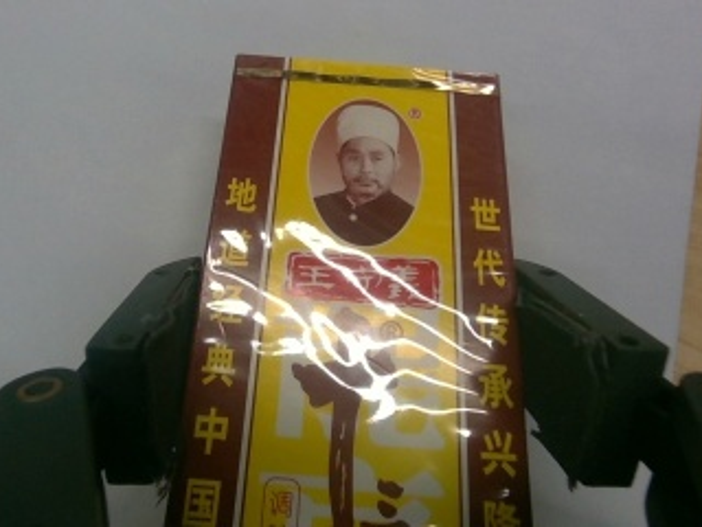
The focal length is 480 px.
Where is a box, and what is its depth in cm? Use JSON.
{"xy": [354, 405], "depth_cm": 7.1}
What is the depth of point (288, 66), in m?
0.091
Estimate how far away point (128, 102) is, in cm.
13.0
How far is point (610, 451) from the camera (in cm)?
6.6
